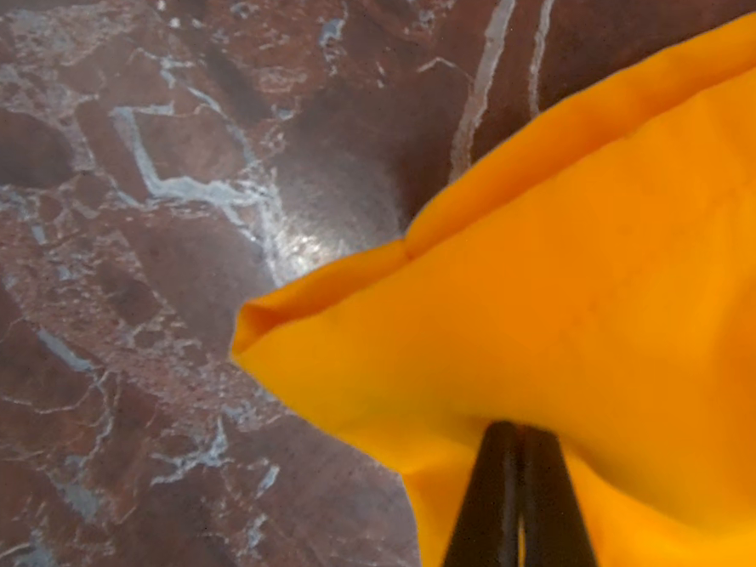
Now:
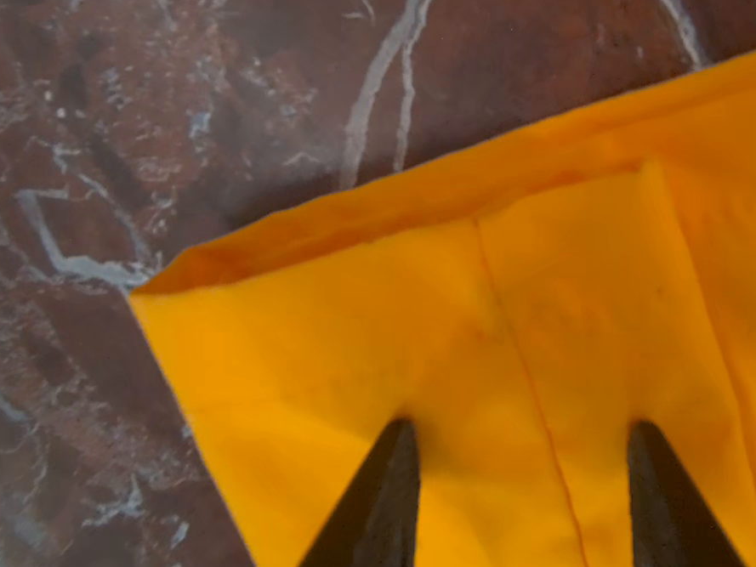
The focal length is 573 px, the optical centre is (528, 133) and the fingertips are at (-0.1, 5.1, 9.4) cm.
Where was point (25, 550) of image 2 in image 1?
[75, 524]
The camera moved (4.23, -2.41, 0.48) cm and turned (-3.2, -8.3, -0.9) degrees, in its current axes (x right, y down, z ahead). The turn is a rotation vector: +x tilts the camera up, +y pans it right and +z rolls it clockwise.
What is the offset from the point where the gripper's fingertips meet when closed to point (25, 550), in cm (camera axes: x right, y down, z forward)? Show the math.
Same point in image 1: (75, 524)
Lens distortion: small
Corrected for the turn = (75, 524) rotated by (3.2, 8.3, 0.9) degrees = (204, 440)
Parallax in x = 204 - 25 = 179 px
Pixels from centre = 204 - 528 = -324 px
Depth = (focal length · move right - pixels from centre · move ahead) / parallax = (573 · 4.23 - (-324) · 0.48) / 179 = (2423.79 - (-155.52)) / 179 = 2579.31 / 179 = 14.4 cm
Right of the camera ≈ -12.7 cm
Down from the camera ≈ 9.8 cm
Offset = (right, down, depth) - fingertips = (-12.7, 9.8, 14.4) - (-0.1, 5.1, 9.4) = (-12.6, 4.7, 5.0) cm
Would the fingertips close on that exact spot? no
